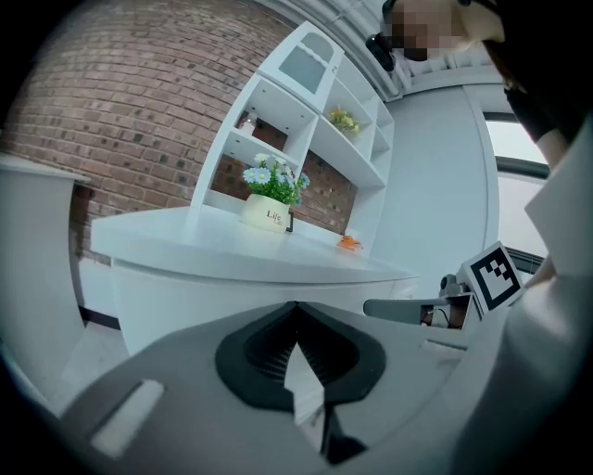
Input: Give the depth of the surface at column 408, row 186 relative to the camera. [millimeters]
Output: Approx. 1032 millimeters
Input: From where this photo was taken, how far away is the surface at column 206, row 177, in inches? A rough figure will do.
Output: Approx. 13 inches
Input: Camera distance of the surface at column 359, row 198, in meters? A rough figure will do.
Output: Approx. 1.04 meters
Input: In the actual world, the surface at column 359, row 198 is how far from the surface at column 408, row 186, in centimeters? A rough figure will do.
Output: Approx. 54 centimeters
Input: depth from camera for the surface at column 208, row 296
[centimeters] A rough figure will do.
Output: Approx. 7 centimeters
